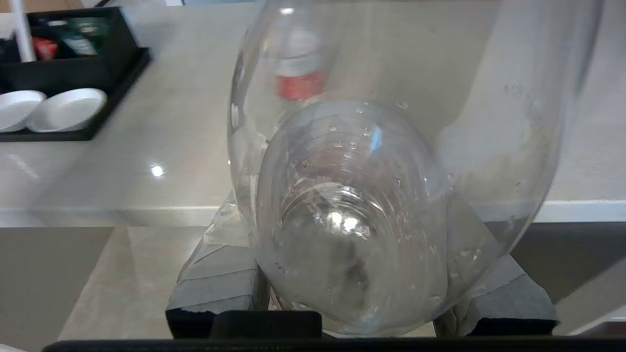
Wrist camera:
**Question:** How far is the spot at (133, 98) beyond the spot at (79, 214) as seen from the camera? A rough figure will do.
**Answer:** 0.14 m

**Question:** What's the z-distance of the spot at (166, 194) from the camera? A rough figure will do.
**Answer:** 0.37 m

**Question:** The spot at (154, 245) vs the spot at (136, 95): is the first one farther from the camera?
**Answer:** yes

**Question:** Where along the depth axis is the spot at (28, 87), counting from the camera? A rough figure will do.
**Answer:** 0.49 m

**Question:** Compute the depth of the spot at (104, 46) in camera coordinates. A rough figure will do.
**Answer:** 0.47 m

